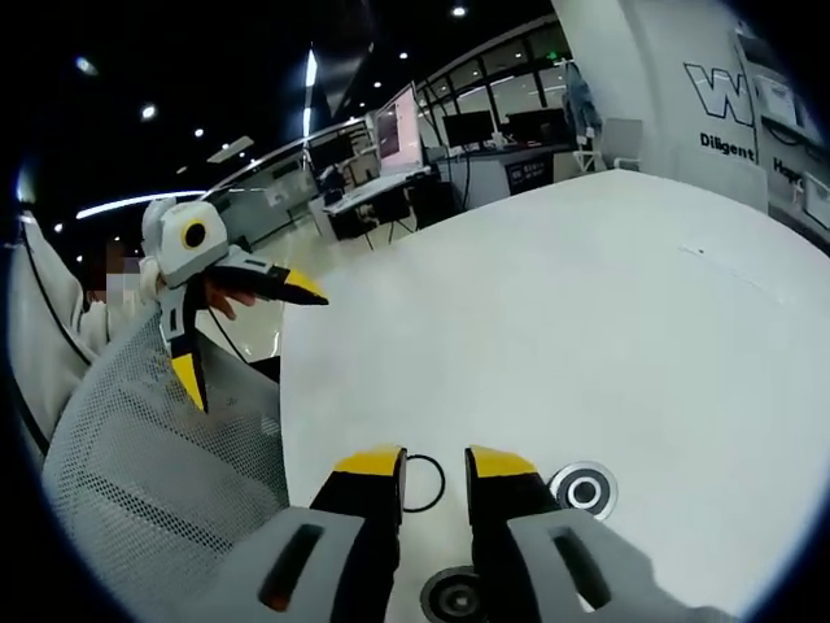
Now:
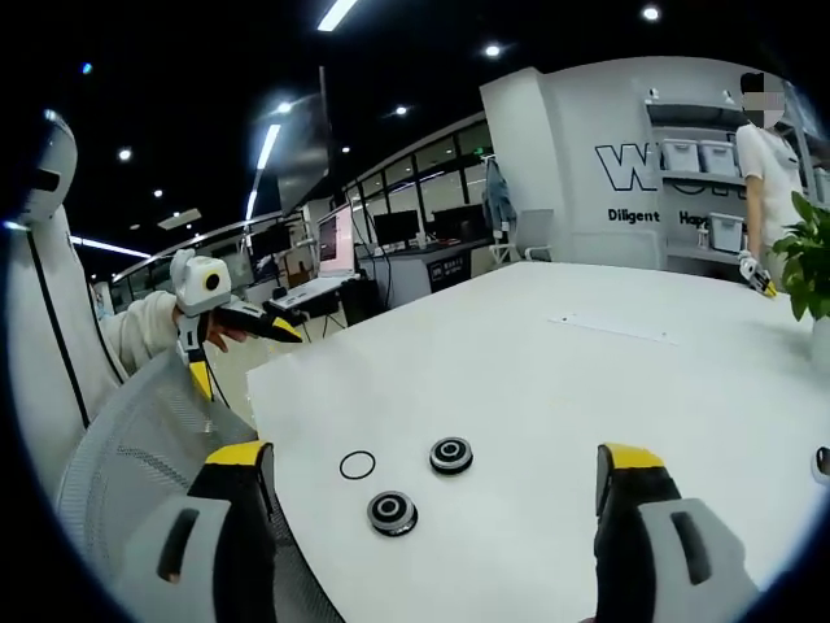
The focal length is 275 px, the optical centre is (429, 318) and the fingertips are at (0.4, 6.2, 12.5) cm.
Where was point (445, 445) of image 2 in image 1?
[576, 483]
